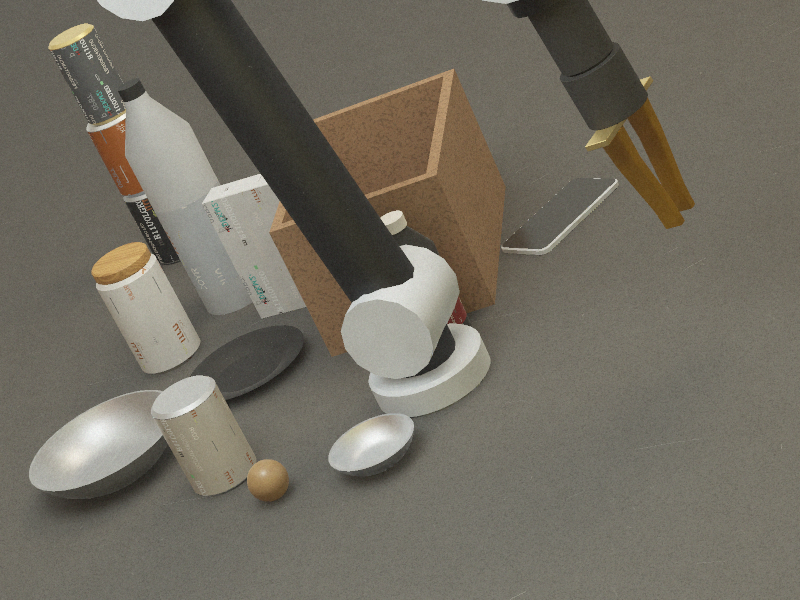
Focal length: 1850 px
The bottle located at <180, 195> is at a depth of 226 centimeters.
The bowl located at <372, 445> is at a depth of 189 centimeters.
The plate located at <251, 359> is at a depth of 218 centimeters.
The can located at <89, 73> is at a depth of 242 centimeters.
